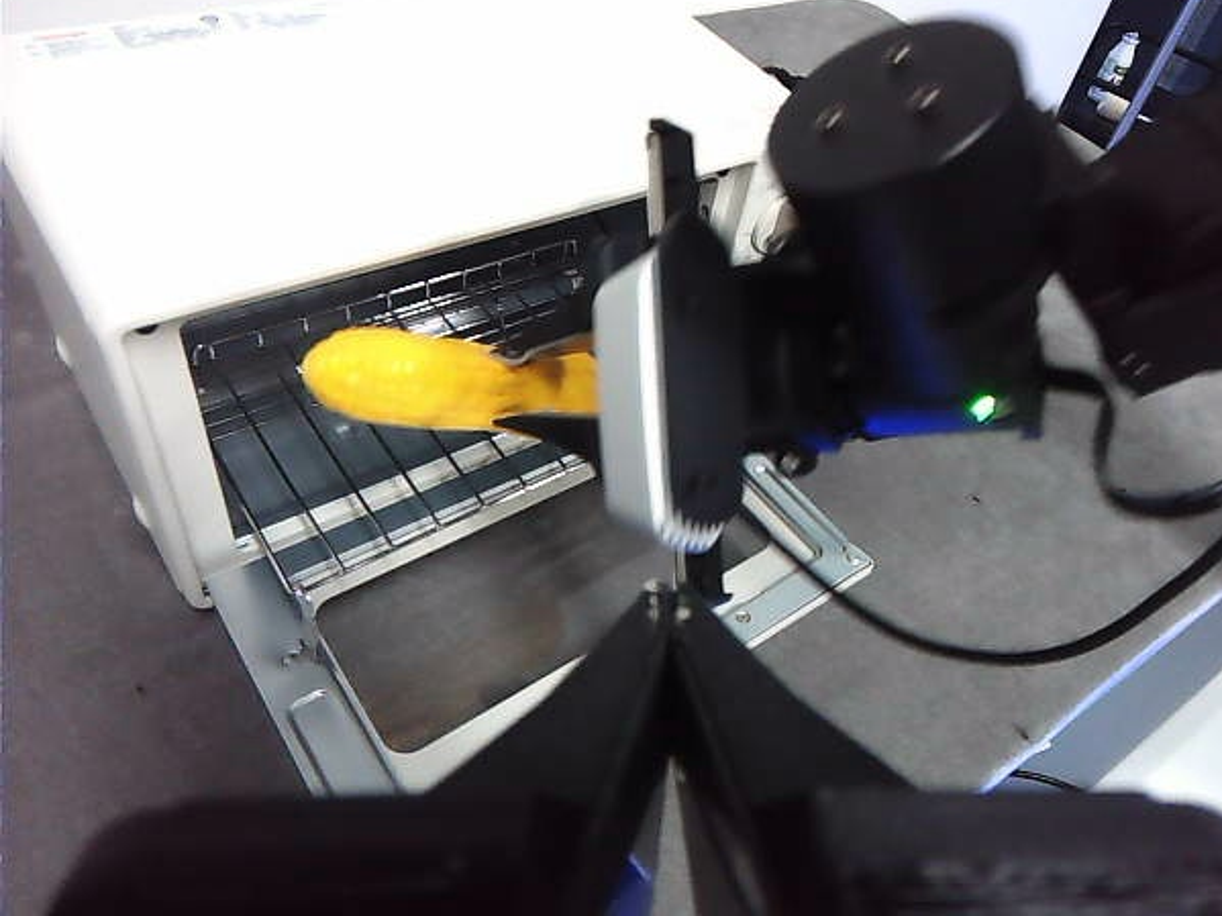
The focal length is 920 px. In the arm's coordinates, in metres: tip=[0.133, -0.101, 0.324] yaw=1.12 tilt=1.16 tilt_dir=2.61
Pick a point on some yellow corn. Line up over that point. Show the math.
Yellow corn: at (392, 376)
Spot straight below the gripper: below the picture
Offset right in the picture ≈ -0.073 m
Offset up in the picture ≈ 0.158 m
Picture right, in the arm's axes = (cos(yaw), sin(yaw)) = (cos(1.12), sin(1.12)) = (0.436, 0.900)
Picture up, in the arm's axes = (-sin(yaw), cos(yaw)) = (-0.900, 0.436)
Move = offset right × picture right + offset up × picture up = -0.073 × (0.436, 0.900) + 0.158 × (-0.900, 0.436) = (-0.174, 0.003) m
New position = tip + move = (0.133, -0.101) + (-0.174, 0.003) = (-0.041, -0.098) m
Length of the move = √((-0.174)² + 0.003²) = 0.174 m
Lined up already (within 0.02 m)? 0.174 ≥ 0.02, so no
